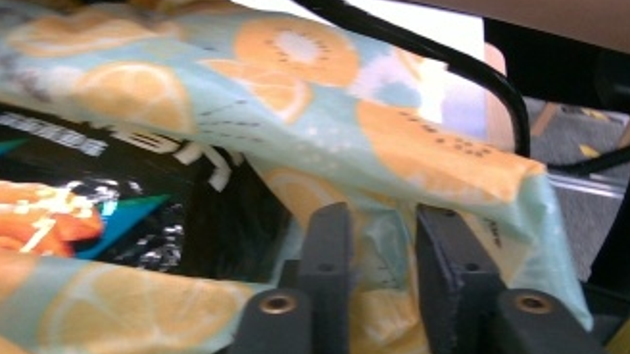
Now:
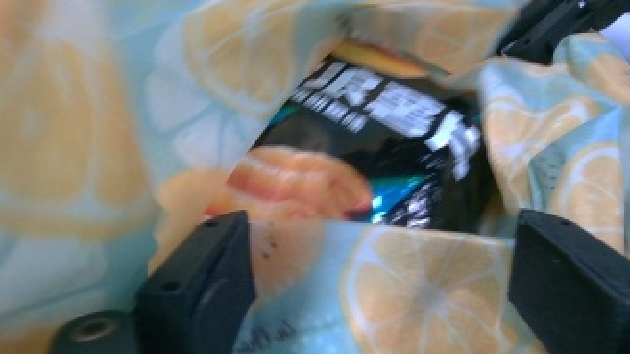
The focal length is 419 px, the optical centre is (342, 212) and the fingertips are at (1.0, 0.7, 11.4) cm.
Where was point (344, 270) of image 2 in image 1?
[51, 306]
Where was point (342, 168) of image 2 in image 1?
[66, 196]
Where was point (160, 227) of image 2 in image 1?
out of view
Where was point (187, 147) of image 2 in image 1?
out of view
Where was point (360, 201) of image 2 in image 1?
[85, 229]
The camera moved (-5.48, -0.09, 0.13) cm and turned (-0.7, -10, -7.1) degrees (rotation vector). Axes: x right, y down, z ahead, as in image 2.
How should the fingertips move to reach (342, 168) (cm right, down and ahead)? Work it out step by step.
Match in image 1: (66, 196)
Lens distortion: small
Corrected for the turn = (66, 196) rotated by (0.7, 10, 7.1) degrees = (164, 166)
Shift in x = 164 - 342 = -178 px
Pixels from centre = 164 - 342 = -178 px
Depth = (focal length × move right - pixels from centre × move ahead) / shift = (419 × (-5.48) - (-178) × 0.13) / (-178) = (-2296.12 - (-23.14)) / (-178) = -2272.98 / (-178) = 12.8 cm
Right of the camera = (x - centre x) × depth / focal length = (342 - 342) × 12.8 / 419 = 0.0 cm
Down from the camera = (y - centre y) × depth / focal length = (168 - 212) × 12.8 / 419 = -1.3 cm
Offset = (right, down, depth) - fingertips = (0.0, -1.3, 12.8) - (1.0, 0.7, 11.4) = (-1.0, -2.0, 1.4) cm
Between the fingers? no
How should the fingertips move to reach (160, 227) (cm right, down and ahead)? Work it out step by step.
Match in image 1: out of view, so can't triangulate
Depth ≈ 8.7 cm
Right of the camera = (x - centre x) × depth / focal length = (160 - 342) × 8.7 / 419 = -3.8 cm
Down from the camera = (y - centre y) × depth / focal length = (227 - 212) × 8.7 / 419 = 0.3 cm
Offset = (right, down, depth) - fingertips = (-3.8, 0.3, 8.7) - (1.0, 0.7, 11.4) = (-4.8, -0.4, -2.7) cm
Between the fingers? maybe
